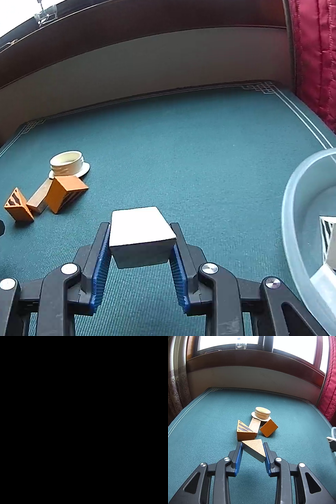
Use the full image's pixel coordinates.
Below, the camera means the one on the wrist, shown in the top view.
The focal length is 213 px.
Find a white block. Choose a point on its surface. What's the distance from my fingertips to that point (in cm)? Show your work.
Where the fingertips would meet: pixel (143, 232), depth: about 12.9 cm
White block: pixel (140, 237), depth: about 9.9 cm
Forward = object depth - fingertip depth = 9.9 - 12.9 = -3.0 cm
Right of the fingertips: about -0.2 cm
Down from the fingertips: about -0.6 cm
Distance = sqrt(forward^2 + right^2 + down^2) = sqrt((-3.0)^2 + (-0.2)^2 + (-0.6)^2) = 3.1 cm
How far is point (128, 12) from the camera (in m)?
0.38
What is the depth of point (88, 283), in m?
0.07
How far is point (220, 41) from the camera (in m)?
0.40
